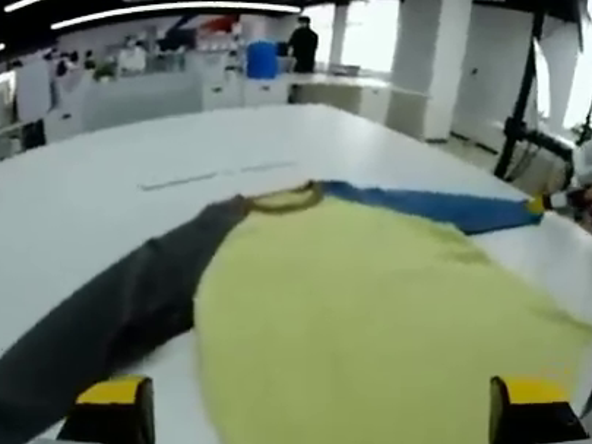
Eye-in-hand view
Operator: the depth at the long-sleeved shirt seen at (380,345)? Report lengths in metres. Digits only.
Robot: 0.230
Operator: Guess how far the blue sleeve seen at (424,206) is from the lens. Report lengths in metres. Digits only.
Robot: 0.446
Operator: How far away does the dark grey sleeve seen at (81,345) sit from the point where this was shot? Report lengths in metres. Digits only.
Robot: 0.206
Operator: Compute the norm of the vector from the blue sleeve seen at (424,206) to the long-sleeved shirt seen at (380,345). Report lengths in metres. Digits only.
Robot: 0.280
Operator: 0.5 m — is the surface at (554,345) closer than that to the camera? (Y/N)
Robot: Y
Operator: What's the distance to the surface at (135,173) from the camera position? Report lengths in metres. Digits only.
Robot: 0.540
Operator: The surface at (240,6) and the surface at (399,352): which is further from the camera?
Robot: surface at (240,6)
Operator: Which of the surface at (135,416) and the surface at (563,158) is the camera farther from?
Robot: surface at (563,158)
